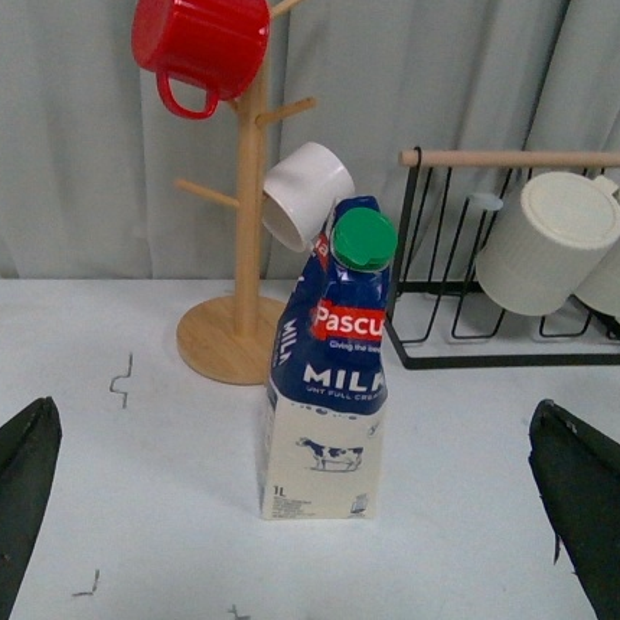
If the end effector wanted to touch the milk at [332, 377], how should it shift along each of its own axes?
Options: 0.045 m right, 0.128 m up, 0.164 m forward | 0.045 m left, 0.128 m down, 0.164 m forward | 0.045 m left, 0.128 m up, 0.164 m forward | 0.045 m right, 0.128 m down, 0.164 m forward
0.045 m right, 0.128 m down, 0.164 m forward
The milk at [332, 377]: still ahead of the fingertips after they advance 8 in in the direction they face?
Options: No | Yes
No
